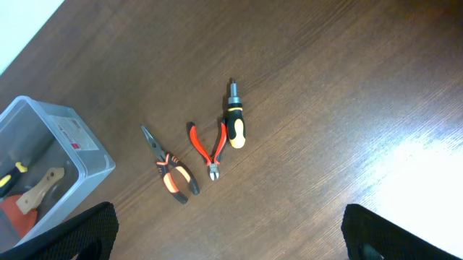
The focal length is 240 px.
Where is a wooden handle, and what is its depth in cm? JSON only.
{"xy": [30, 201], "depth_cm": 48.4}
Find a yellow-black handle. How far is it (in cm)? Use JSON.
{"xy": [235, 123], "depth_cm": 39.1}
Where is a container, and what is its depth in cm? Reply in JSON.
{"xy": [69, 147], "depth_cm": 37.0}
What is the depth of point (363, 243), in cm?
8.1
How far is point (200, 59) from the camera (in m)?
0.432
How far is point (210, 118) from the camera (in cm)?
42.8
